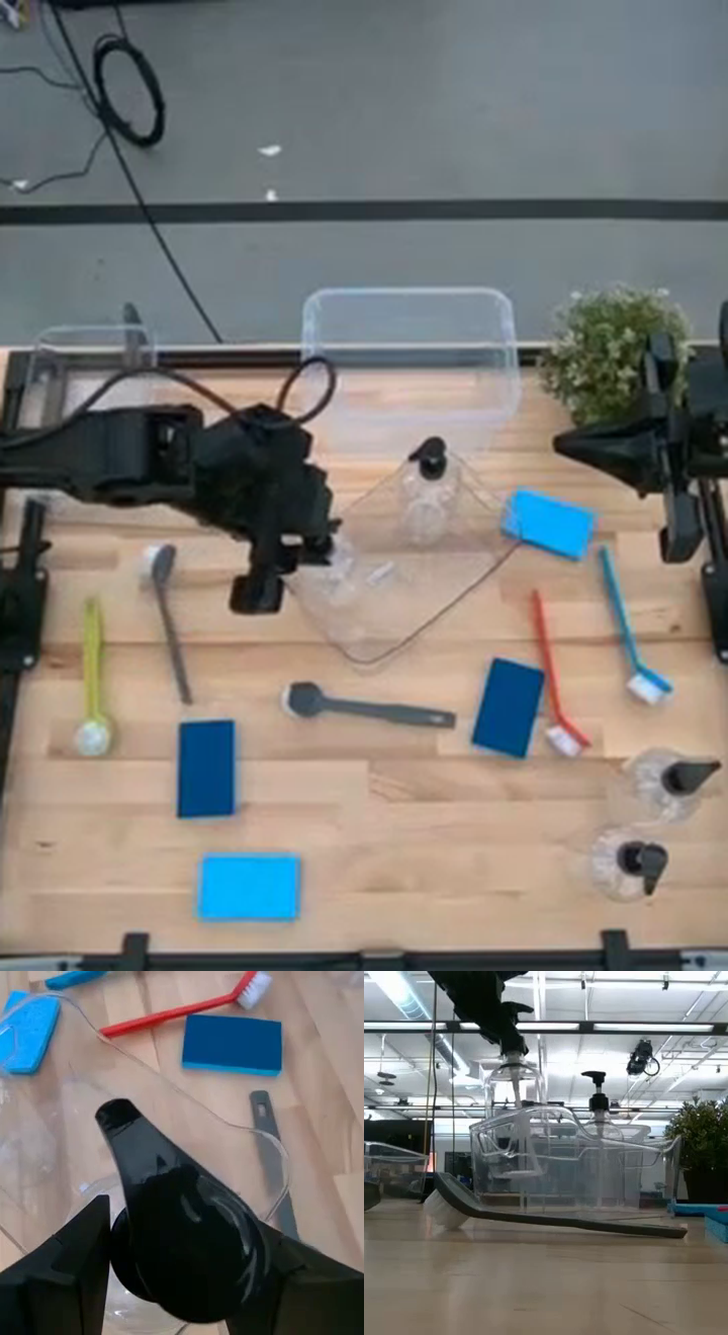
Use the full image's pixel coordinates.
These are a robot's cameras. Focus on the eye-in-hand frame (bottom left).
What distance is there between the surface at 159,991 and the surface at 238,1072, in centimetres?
roughly 14.7 centimetres
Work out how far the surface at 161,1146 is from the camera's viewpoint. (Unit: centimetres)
roughly 7.7 centimetres
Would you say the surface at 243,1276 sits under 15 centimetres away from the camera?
yep
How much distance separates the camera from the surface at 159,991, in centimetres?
roughly 40.5 centimetres
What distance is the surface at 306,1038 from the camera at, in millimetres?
roughly 395 millimetres
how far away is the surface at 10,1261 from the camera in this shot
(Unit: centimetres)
roughly 28.2 centimetres
